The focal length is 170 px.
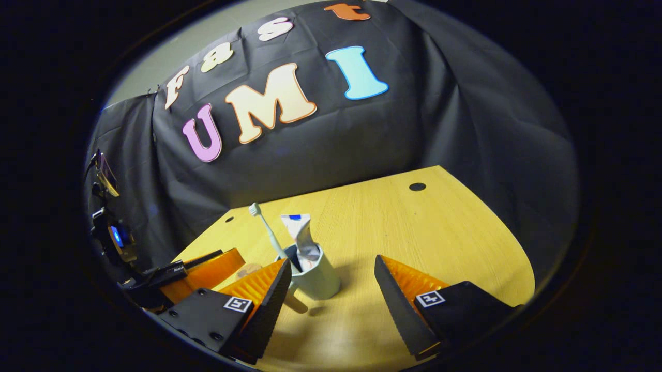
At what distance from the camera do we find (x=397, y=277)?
100 millimetres

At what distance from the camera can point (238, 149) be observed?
61.9 cm

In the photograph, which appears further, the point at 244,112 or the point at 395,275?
the point at 244,112

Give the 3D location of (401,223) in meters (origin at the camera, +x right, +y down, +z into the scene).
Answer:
(0.155, 0.082, 0.334)

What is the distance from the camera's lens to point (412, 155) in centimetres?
57.7

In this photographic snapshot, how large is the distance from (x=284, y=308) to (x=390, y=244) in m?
0.244

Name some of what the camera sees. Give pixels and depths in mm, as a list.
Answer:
- wooden desktop (439, 243): 242 mm

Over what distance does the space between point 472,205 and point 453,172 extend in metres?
0.358

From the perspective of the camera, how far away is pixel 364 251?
0.983ft

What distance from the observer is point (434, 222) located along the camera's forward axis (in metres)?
0.297

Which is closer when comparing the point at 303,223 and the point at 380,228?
the point at 303,223

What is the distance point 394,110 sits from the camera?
502 mm

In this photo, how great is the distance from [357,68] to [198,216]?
45.78 inches

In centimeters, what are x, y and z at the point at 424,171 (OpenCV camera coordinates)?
(33.2, -8.0, 52.2)

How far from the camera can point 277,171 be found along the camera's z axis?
0.655m

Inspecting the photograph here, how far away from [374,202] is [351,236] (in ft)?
0.472

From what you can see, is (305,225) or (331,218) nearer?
(305,225)

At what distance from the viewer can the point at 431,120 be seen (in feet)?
1.642
